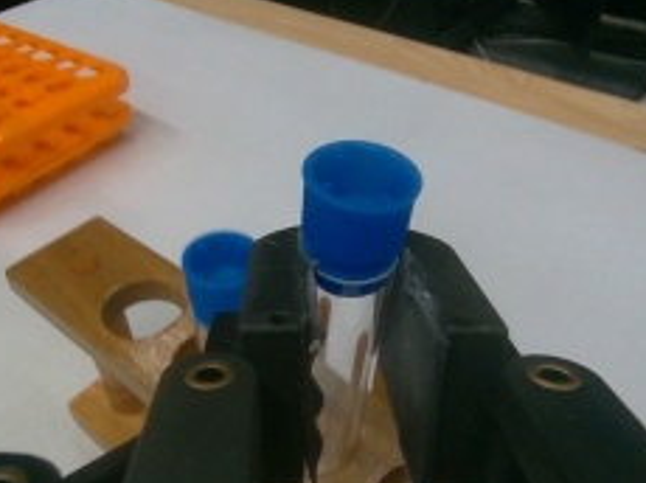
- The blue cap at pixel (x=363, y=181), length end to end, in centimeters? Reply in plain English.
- I'd say 2 cm.
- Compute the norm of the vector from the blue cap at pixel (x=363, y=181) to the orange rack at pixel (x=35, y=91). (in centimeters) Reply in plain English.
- Close to 33 cm.
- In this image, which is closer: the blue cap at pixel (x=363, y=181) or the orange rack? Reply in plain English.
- The nearer one is the blue cap.
